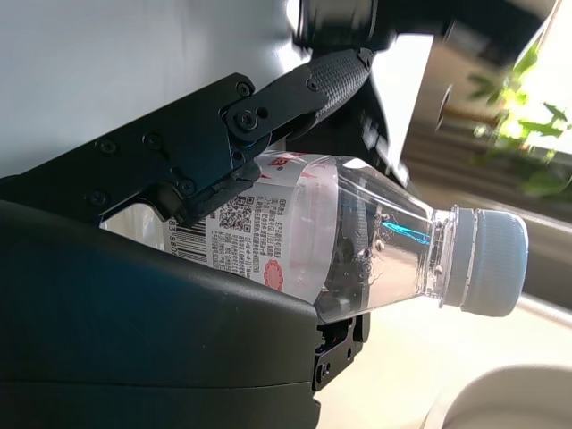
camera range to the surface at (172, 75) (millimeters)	181
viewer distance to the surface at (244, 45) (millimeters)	216
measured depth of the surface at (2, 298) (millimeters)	44
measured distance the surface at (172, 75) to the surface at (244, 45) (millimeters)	58
